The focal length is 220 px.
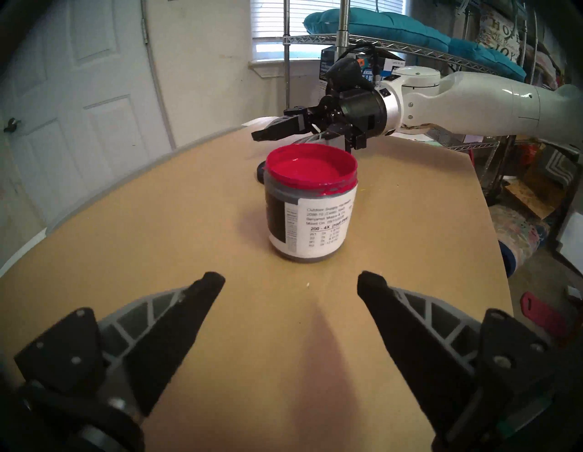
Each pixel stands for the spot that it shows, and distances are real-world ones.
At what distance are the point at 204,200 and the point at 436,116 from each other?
1.121 ft

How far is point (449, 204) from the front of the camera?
26.2 centimetres

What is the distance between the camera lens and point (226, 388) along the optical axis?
0.116m

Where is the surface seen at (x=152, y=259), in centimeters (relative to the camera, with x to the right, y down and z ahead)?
(-12.3, 3.1, 18.7)

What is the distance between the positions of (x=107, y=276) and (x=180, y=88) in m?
0.965

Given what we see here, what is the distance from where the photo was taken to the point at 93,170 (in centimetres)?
91.3

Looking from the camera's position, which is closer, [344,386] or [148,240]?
[344,386]

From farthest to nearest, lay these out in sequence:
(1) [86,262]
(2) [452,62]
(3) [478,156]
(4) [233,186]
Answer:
1. (3) [478,156]
2. (2) [452,62]
3. (4) [233,186]
4. (1) [86,262]

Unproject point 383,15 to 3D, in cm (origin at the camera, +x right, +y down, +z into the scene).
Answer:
(29.3, -65.7, 56.4)

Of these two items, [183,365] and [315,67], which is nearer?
[183,365]

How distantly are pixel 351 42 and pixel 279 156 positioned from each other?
57.9 centimetres

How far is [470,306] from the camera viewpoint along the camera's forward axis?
0.155 metres

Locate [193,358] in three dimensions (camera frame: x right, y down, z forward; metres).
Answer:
(-0.060, 0.083, 0.128)

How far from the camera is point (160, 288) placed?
0.165 m

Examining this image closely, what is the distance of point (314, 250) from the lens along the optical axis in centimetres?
17.8

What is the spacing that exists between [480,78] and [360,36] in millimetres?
410

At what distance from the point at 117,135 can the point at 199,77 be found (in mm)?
454

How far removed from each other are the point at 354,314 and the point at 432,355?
95mm

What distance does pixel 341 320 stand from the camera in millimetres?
150

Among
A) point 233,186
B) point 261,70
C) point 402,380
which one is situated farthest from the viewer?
point 261,70

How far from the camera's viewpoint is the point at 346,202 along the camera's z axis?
0.525ft

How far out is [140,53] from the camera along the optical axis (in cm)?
71.8

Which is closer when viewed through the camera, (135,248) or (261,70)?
(135,248)
